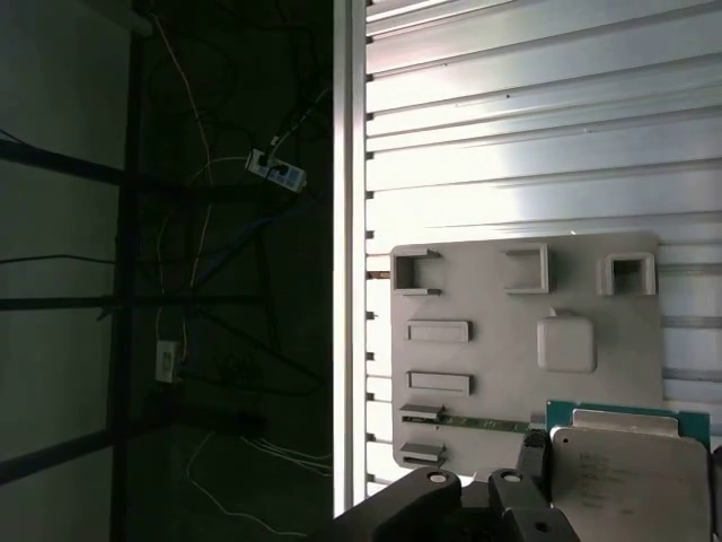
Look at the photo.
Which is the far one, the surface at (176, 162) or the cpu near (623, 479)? the surface at (176, 162)
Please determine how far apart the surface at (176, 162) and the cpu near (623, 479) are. roughly 161.5 cm
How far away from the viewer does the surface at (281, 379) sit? roughly 132.7 cm
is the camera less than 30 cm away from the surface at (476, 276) nope
